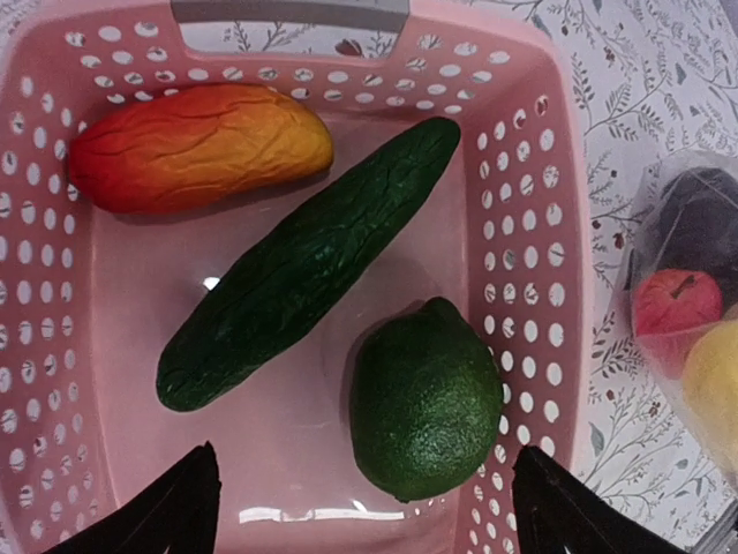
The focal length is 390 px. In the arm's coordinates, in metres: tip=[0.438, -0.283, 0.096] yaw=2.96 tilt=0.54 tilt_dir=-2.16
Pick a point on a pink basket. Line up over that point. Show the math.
Pink basket: at (98, 289)
Where the gripper would land: (324, 389)
Offset right in the picture ~ -0.110 m
Offset up in the picture ~ 0.047 m
Picture right, in the arm's axes = (cos(yaw), sin(yaw)) = (cos(2.96), sin(2.96)) = (-0.984, 0.181)
Picture up, in the arm's axes = (-sin(yaw), cos(yaw)) = (-0.181, -0.984)
Move = offset right * picture right + offset up * picture up = -0.110 * (-0.984, 0.181) + 0.047 * (-0.181, -0.984) = (0.100, -0.066) m
Target = tip + move = (0.438, -0.283) + (0.100, -0.066) = (0.538, -0.349) m
Distance to move = sqrt(0.100**2 + (-0.066)**2) = 0.120 m
Lined up before the move (within 0.02 m)? 0.120 >= 0.02, so no
